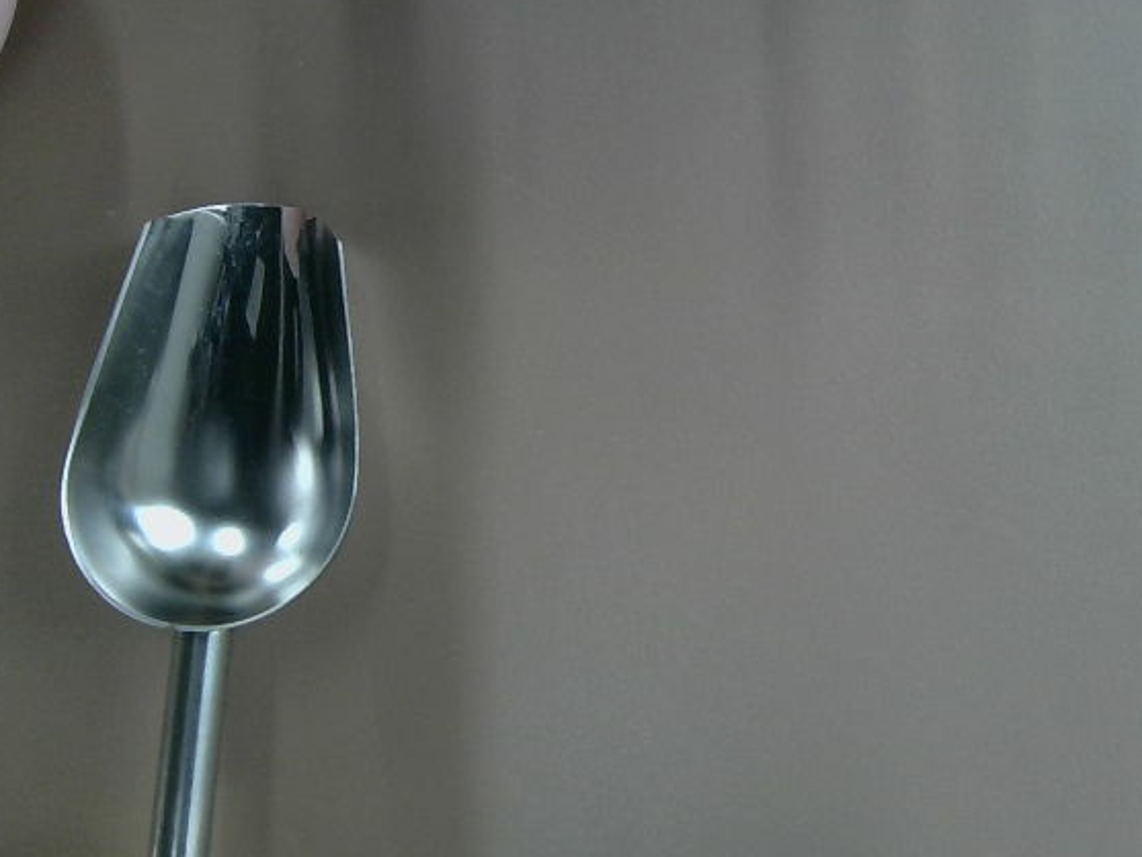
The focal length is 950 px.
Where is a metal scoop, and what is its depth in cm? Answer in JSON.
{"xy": [214, 441], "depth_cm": 31.7}
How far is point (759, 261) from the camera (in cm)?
35.3
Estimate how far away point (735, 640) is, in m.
0.361
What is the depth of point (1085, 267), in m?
0.355
